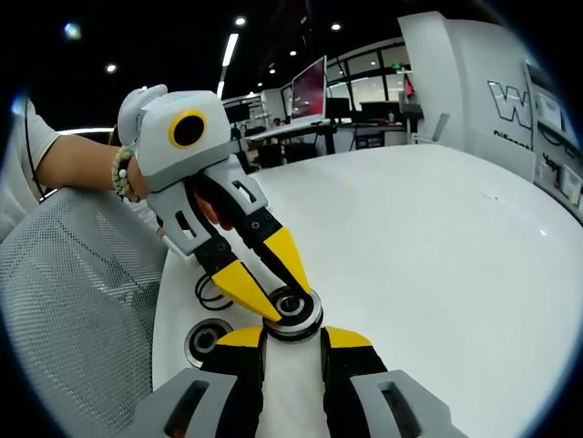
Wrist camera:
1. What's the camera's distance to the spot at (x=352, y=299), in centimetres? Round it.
Estimated at 14 centimetres.
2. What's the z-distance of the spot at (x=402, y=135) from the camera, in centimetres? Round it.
I'd estimate 178 centimetres.
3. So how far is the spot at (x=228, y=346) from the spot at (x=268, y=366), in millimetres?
Somewhere around 46 millimetres.
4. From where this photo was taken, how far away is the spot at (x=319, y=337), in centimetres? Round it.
Looks like 12 centimetres.
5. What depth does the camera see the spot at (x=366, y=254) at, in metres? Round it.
Maybe 0.18 metres.
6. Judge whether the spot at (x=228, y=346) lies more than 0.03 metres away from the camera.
Yes
